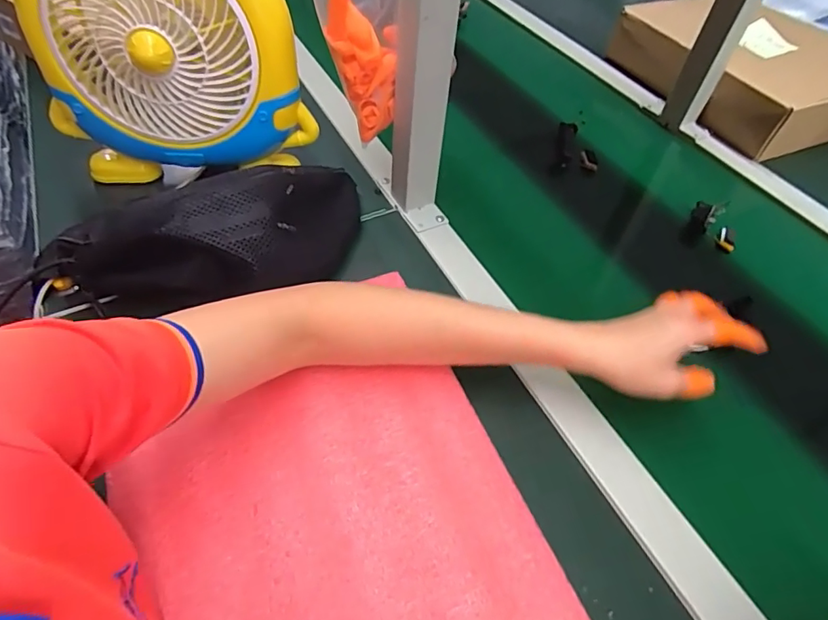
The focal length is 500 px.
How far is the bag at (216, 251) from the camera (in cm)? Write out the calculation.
Edges: (34, 279), (361, 207)
Real size ~ 30.4 cm
Size in pixels = sqrt((361 - 34)**2 + (279 - 207)**2) = 335 px
Distance from the camera = focal length * real size / size in pixels = 500 * 30.4 / 335 = 45.4 cm
